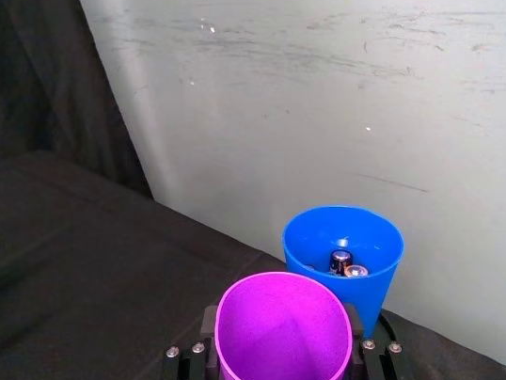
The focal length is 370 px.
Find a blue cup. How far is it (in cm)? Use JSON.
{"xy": [324, 229], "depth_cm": 24.2}
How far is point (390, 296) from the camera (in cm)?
78.3
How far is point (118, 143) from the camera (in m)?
0.910
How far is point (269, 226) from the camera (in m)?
0.909
